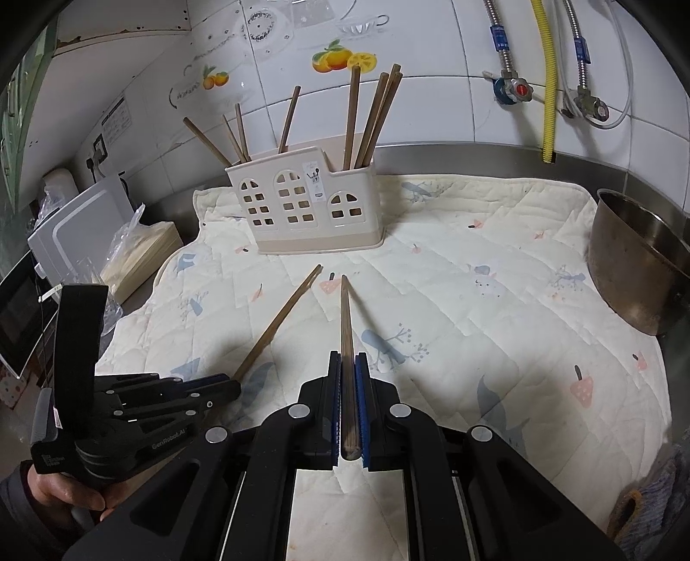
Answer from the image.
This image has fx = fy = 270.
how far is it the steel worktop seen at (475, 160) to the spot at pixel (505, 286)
About 8.1 inches.
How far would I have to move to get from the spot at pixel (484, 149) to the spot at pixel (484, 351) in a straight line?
About 11.7 inches.
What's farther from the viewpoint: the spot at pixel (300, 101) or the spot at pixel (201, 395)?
The spot at pixel (300, 101).
